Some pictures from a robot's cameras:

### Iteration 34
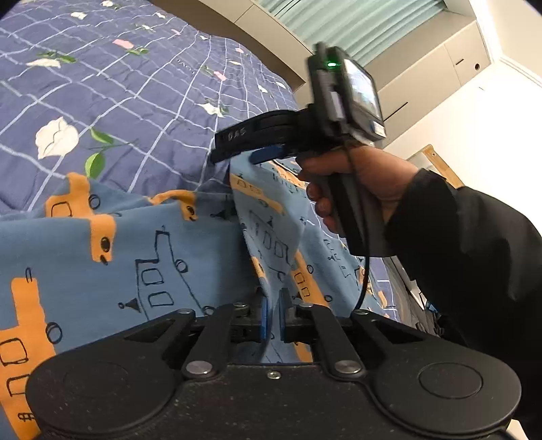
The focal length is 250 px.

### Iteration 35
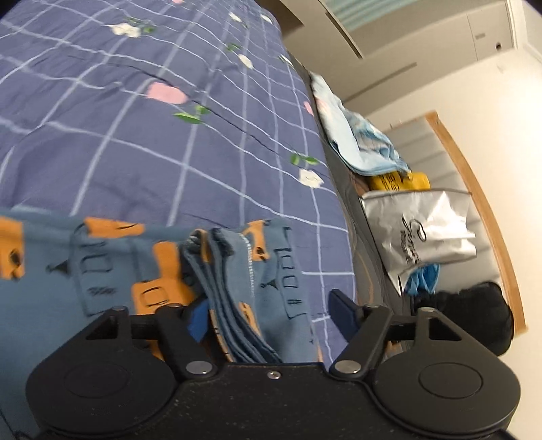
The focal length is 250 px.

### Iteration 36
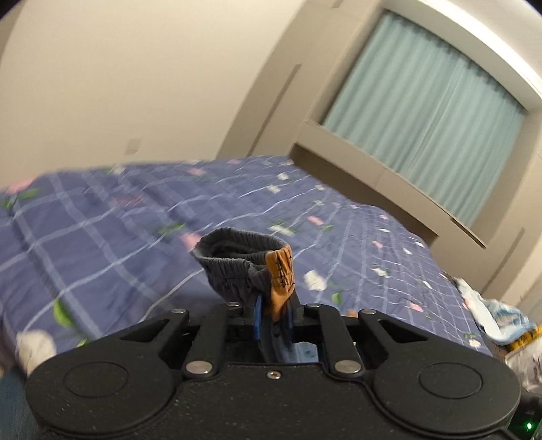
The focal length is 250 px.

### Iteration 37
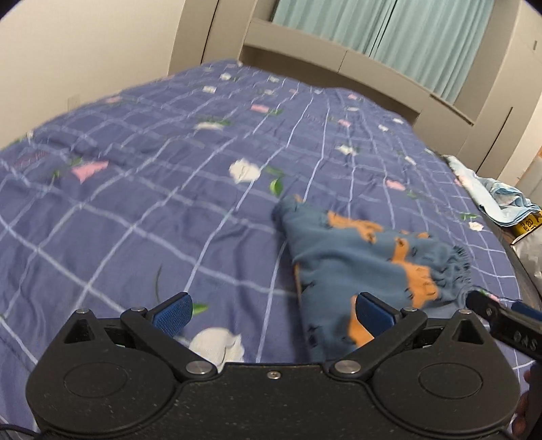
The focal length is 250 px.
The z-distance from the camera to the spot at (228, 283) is 0.19 m.
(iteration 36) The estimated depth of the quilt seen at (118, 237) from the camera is 0.25 m.
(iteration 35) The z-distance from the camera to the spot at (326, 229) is 0.35 m.
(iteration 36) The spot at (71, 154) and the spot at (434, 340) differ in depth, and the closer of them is the spot at (434, 340).
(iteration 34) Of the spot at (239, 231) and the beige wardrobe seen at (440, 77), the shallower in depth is the spot at (239, 231).
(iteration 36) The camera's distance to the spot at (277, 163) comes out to 1.24 m.
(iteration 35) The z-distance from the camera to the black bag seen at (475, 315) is 0.65 m.
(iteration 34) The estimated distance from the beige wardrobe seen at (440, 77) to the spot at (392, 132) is 0.75 m.
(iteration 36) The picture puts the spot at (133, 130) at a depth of 1.13 m.
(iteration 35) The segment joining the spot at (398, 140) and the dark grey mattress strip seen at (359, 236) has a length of 1.19 m.
